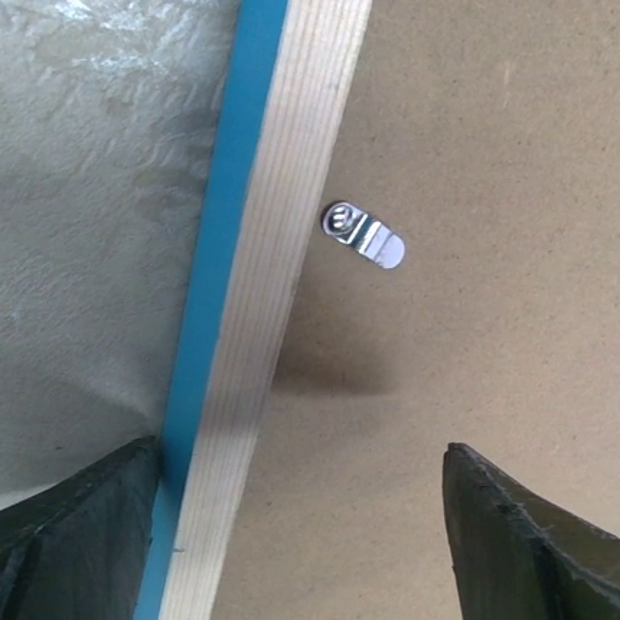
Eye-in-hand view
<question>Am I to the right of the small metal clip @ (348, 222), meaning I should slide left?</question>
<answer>no</answer>
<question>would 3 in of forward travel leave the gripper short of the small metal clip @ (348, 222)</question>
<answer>no</answer>
